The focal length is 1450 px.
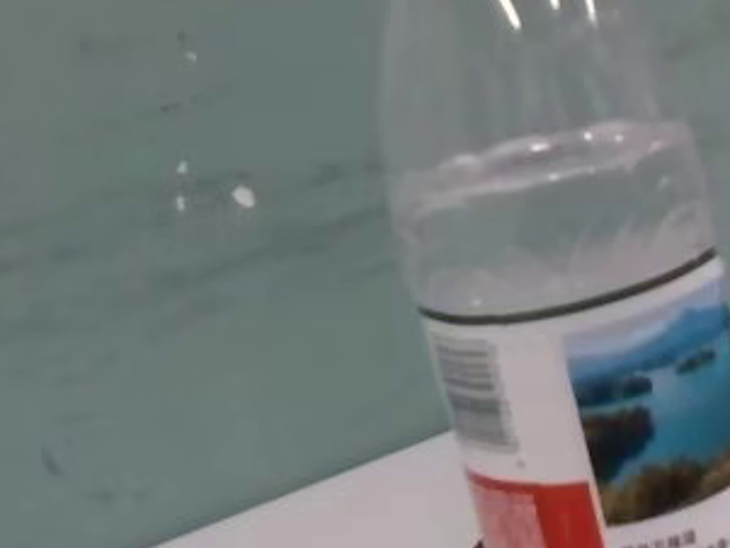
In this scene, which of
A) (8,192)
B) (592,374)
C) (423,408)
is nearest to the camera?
(592,374)

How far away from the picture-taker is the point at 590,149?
286 millimetres

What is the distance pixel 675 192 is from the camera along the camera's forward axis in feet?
0.96

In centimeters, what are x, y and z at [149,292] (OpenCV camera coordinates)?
(-8.4, 0.7, 56.5)

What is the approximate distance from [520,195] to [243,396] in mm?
317

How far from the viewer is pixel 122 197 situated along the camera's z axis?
55.8cm

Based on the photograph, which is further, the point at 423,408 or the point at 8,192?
the point at 423,408

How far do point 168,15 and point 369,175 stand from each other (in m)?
0.10

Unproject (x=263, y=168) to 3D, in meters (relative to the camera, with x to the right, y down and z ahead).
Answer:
(-0.040, -0.042, 0.582)

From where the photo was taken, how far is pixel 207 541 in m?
0.56

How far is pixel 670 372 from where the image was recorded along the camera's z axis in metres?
0.29

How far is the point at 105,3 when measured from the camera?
21.62 inches

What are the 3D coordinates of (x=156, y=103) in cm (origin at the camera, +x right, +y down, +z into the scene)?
(-8.0, -6.5, 56.1)

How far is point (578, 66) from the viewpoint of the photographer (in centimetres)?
29.0

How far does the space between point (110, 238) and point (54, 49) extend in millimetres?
73

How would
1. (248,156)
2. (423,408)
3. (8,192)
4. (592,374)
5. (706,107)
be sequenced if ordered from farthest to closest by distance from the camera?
(706,107) → (423,408) → (248,156) → (8,192) → (592,374)

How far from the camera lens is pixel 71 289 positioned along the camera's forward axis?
21.73 inches

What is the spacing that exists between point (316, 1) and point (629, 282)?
0.33 m

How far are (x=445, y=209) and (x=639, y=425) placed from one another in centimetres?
5.7

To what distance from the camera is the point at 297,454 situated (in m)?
0.60

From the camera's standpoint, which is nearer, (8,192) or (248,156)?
(8,192)

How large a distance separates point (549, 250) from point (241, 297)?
0.31 metres

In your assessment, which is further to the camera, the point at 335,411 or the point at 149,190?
the point at 335,411
